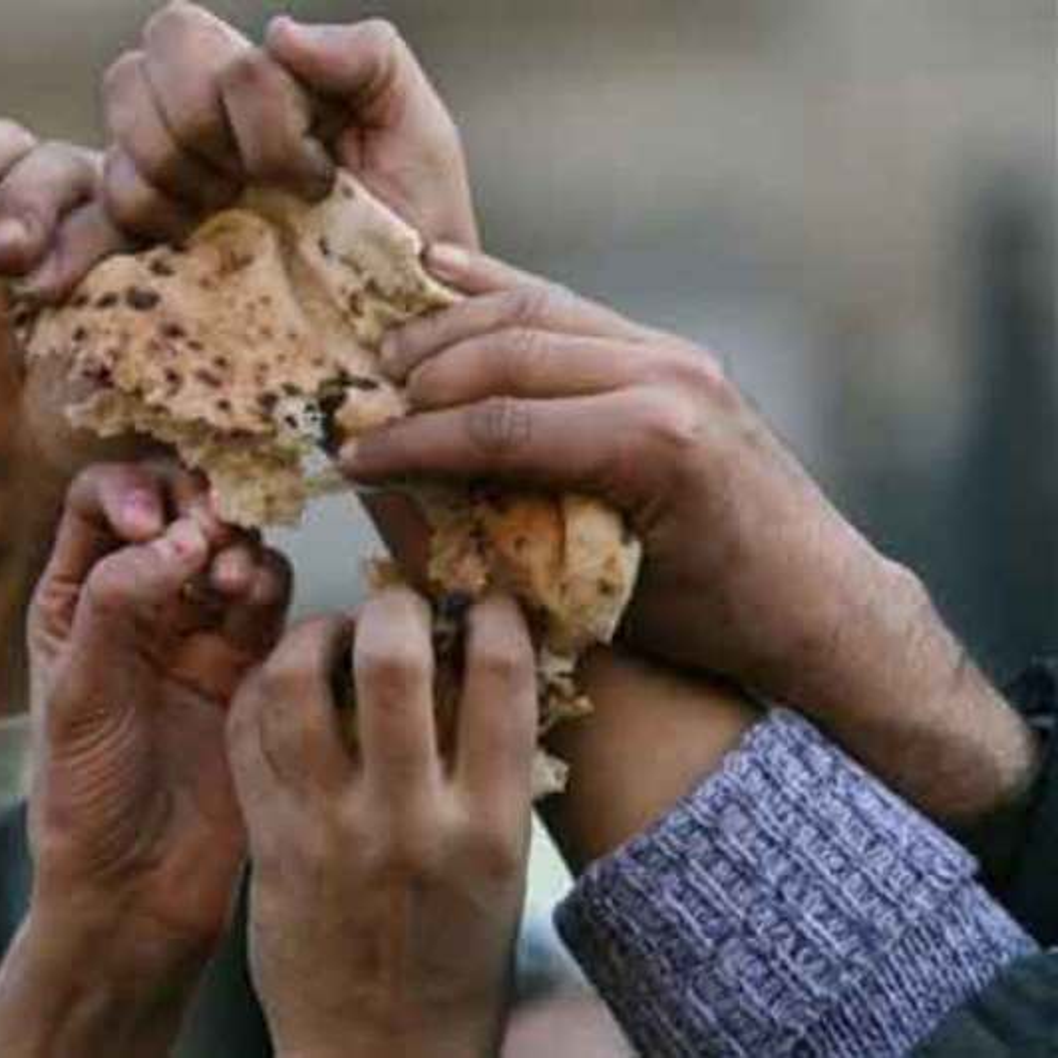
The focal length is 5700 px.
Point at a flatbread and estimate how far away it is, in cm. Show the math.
Location: (307, 388)
Opposite edges: (116, 257), (623, 609)
Size in the image = sqrt((623 - 116)^2 + (609 - 257)^2) = 617 px
Real size: about 22.0 cm
Distance = focal length * real size / size in the image = 5700 * 22.0 / 617 = 203.2 cm
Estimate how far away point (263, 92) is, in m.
2.010
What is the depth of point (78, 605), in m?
2.062
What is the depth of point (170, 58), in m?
2.044
